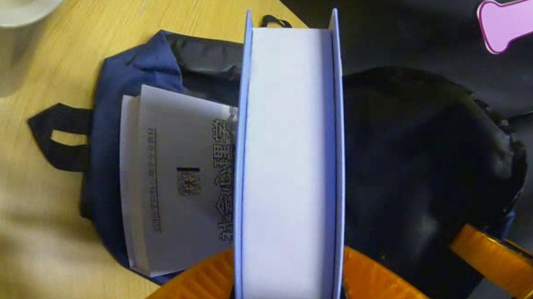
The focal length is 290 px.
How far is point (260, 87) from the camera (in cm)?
12.3
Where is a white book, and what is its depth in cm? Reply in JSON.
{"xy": [288, 247], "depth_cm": 10.4}
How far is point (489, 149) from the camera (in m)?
0.15
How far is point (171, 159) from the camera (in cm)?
21.9
